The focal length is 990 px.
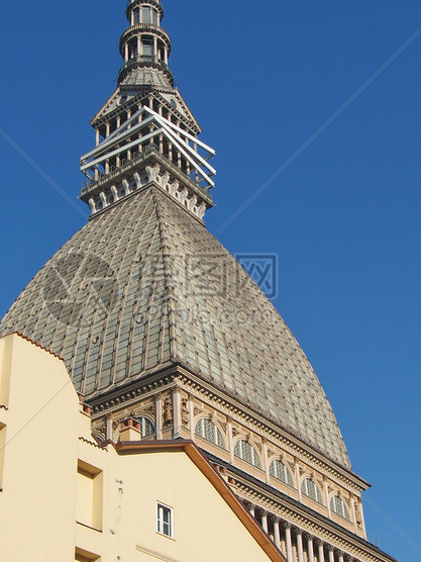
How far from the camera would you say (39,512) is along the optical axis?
24.2 meters

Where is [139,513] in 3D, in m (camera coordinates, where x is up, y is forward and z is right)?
(-6.45, 27.31, -1.96)

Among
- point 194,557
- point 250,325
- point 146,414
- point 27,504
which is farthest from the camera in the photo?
point 250,325

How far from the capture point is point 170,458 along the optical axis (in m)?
29.4

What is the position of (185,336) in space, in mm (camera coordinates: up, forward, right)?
(-3866, 68963, -1771)

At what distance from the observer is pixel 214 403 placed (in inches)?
2626

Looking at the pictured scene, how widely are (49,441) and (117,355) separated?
44990 mm

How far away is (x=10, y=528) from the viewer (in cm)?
2312

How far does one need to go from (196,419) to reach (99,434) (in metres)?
36.2

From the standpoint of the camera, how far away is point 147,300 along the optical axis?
238 ft

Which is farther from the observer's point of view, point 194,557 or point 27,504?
point 194,557

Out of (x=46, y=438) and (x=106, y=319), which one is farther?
(x=106, y=319)

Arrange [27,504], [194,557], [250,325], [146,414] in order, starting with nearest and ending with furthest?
[27,504]
[194,557]
[146,414]
[250,325]

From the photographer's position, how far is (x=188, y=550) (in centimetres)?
2849

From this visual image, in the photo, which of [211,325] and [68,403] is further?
[211,325]

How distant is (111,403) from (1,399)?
43.3 meters

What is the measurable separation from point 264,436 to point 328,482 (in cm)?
874

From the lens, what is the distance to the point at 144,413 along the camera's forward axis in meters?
65.5

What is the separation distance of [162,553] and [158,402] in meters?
37.4

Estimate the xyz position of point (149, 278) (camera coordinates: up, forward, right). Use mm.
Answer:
(143, 74308, -4557)

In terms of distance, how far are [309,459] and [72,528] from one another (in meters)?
51.0

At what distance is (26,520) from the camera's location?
23.7 meters

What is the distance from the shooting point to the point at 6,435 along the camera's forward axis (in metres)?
24.2
